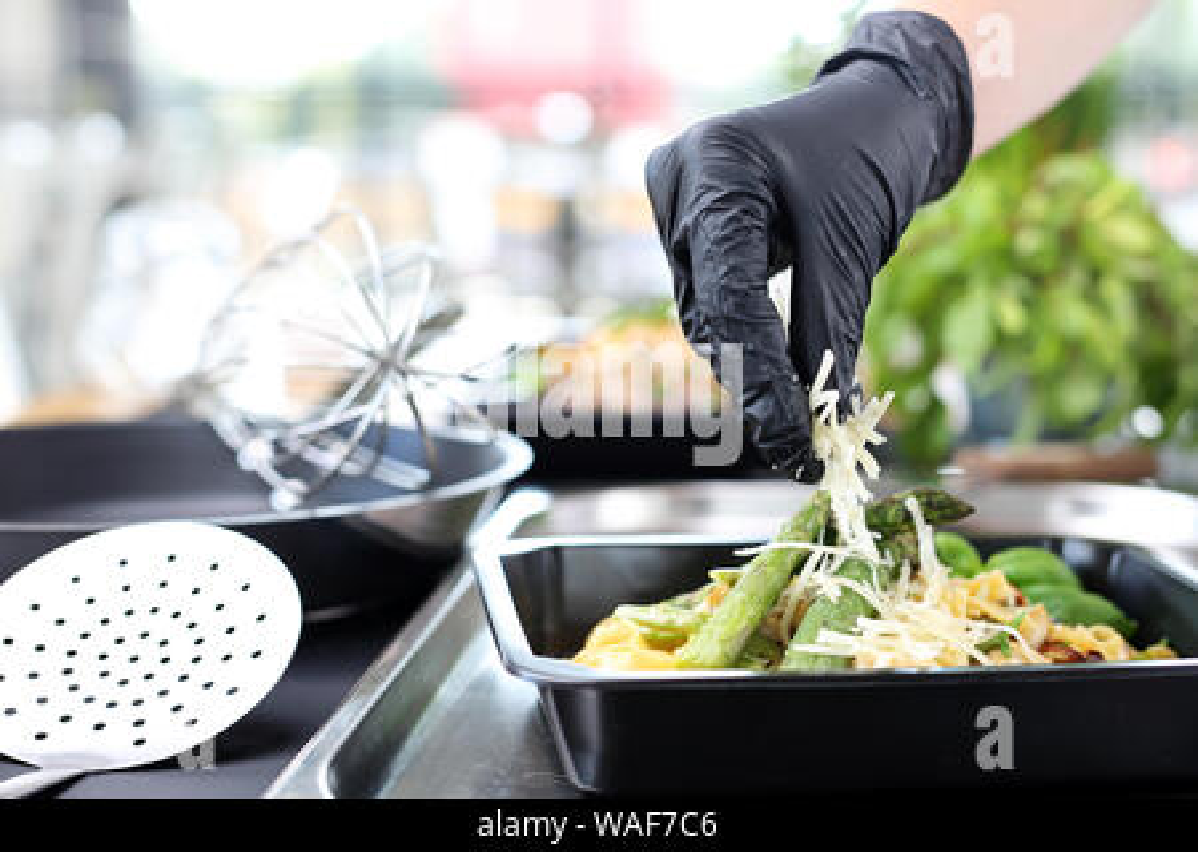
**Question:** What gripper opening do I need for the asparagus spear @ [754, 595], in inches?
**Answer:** Around 0.5 inches

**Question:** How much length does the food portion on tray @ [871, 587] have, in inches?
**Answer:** Around 7.2 inches

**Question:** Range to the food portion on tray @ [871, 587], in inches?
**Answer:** Around 23.8 inches

